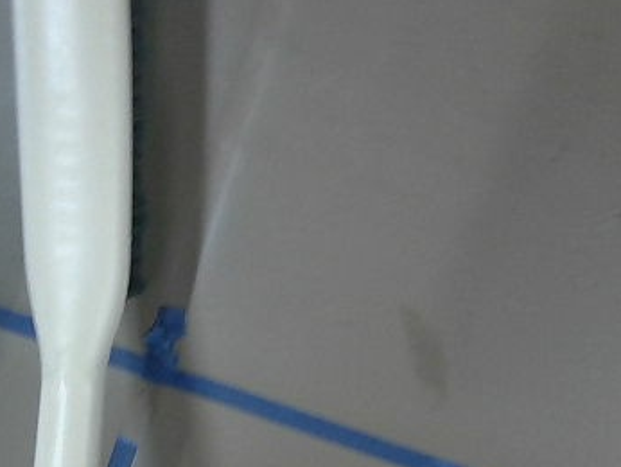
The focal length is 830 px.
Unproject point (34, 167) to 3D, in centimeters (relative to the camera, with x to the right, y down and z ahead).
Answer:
(-10.1, -2.4, 30.1)

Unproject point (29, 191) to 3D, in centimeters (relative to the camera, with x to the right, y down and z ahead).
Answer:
(-10.4, -1.6, 30.4)

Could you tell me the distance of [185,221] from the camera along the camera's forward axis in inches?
12.68

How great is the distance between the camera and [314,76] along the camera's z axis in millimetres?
310

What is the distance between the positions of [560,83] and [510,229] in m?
0.054

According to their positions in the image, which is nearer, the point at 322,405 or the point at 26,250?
the point at 26,250

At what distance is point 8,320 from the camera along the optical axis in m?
0.331

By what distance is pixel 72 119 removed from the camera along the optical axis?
0.298 metres

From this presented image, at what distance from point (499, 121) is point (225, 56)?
10.2 cm

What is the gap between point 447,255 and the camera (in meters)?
0.327

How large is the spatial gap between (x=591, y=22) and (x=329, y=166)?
10.2cm

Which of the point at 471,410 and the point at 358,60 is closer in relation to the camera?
the point at 358,60

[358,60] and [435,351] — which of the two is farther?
[435,351]

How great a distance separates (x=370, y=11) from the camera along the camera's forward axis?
30.5cm

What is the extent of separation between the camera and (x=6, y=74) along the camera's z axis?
0.308m

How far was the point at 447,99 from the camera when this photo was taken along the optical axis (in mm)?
313

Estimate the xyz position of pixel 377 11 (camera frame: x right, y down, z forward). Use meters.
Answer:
(0.023, -0.077, 0.305)

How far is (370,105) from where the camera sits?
313 mm

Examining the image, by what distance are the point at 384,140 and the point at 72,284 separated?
0.419 ft

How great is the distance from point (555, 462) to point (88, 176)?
221 millimetres

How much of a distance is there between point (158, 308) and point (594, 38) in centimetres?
18.8
